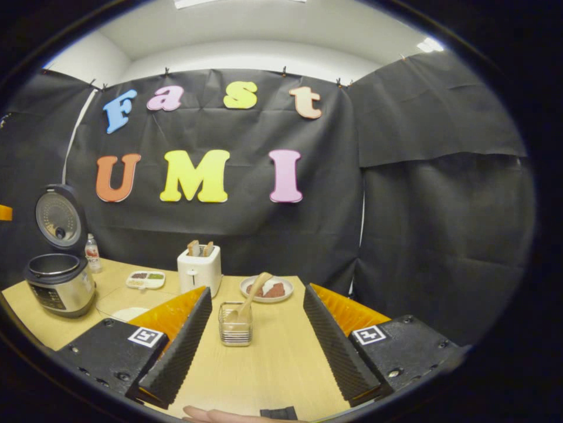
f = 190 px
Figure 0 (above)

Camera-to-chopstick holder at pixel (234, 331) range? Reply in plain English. Along the camera's viewing axis, the chopstick holder at pixel (234, 331) is 36.0 centimeters out.
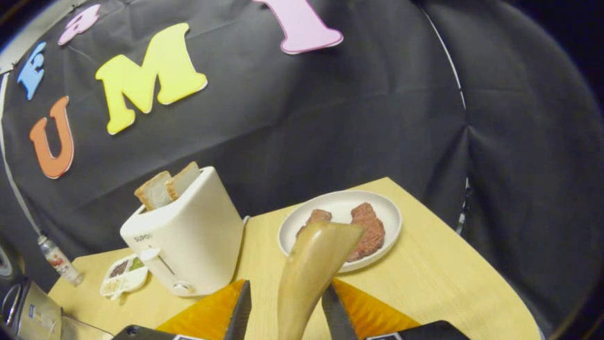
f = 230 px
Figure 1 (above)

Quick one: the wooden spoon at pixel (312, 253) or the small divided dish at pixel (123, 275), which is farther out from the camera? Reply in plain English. As for the small divided dish at pixel (123, 275) and the wooden spoon at pixel (312, 253), the farther away is the small divided dish.
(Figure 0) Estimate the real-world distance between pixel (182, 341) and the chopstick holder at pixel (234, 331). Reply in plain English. The 3D distance between pixel (182, 341) and the chopstick holder at pixel (234, 331) comes to 39.6 centimeters.
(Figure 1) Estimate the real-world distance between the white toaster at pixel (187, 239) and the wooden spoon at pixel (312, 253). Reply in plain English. The Euclidean distance from the white toaster at pixel (187, 239) to the wooden spoon at pixel (312, 253) measures 22.2 centimeters.
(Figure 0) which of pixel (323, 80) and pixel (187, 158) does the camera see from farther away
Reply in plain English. Ranking pixel (323, 80) and pixel (187, 158) by depth, the farther comes out as pixel (323, 80).
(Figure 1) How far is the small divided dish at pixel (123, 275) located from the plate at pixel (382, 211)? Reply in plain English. Going straight from the small divided dish at pixel (123, 275) to the plate at pixel (382, 211) covers 58.5 centimeters.
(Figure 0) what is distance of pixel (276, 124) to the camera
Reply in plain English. The range from the camera to pixel (276, 124) is 93.8 centimeters.
